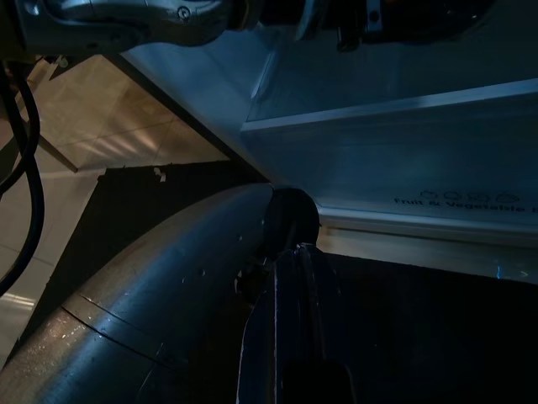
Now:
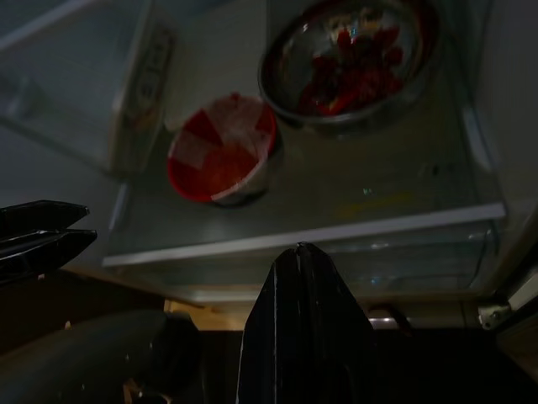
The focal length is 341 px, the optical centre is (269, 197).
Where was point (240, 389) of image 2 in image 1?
on the gripper
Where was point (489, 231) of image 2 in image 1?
out of view
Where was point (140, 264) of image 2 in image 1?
[283, 127]
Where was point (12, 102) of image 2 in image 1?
out of view
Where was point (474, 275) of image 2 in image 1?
out of view
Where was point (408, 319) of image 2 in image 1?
out of view
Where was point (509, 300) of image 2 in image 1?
out of view
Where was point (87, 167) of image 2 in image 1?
hidden
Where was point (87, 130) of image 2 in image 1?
out of view
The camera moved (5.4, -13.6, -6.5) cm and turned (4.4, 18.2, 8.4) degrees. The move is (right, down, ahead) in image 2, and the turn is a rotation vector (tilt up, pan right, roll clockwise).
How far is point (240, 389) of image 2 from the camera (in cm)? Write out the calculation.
In image 1: it moves with the camera, so can't triangulate
Estimated depth ≈ 6.6 cm
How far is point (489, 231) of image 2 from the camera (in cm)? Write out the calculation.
In image 1: out of view, so can't triangulate
Estimated depth ≈ 31.6 cm
